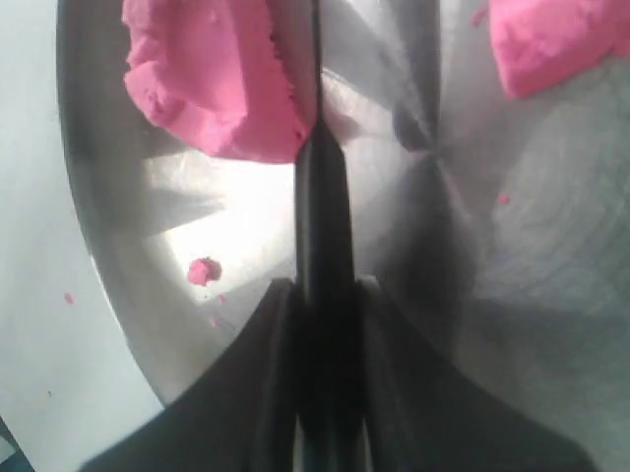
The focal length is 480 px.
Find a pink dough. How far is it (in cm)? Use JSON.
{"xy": [207, 79], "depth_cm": 11.8}
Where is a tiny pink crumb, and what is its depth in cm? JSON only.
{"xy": [204, 269], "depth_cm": 16.3}
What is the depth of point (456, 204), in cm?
11.5
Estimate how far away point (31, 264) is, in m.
0.227
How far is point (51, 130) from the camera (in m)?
0.205
